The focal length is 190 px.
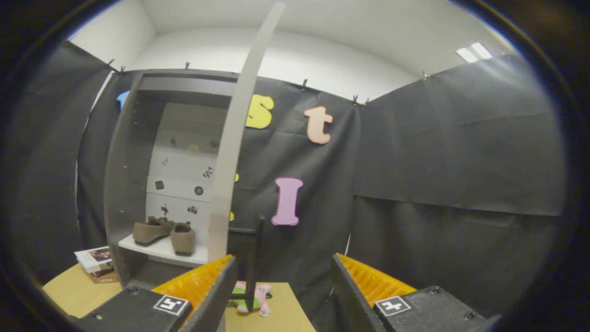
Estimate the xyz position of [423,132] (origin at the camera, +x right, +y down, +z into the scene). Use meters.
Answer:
(0.554, -0.182, 0.694)

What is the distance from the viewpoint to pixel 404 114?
81.5 cm

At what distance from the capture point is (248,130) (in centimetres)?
97.6

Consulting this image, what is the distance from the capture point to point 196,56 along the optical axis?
4.339ft

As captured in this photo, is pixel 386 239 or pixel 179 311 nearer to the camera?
pixel 179 311

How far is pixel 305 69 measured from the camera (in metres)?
1.483

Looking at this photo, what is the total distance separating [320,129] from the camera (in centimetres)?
109.4

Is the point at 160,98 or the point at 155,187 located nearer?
the point at 160,98

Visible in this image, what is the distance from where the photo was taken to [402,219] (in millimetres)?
715

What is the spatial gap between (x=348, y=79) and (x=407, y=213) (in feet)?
4.684

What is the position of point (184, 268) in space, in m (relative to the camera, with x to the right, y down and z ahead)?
(-0.471, 0.489, 0.612)

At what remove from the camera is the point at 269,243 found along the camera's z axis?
3.188ft

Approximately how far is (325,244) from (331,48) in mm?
2024

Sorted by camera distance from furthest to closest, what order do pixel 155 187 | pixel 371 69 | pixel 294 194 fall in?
pixel 371 69, pixel 294 194, pixel 155 187

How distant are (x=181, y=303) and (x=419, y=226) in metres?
0.818

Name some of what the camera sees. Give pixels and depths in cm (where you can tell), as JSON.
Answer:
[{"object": "black handle", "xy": [254, 252]}, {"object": "shoe cabinet", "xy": [125, 175], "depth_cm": 44.3}, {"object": "white shelf", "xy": [158, 252], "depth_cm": 41.3}]

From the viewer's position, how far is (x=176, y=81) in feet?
1.432

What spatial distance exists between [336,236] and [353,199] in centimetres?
26.6
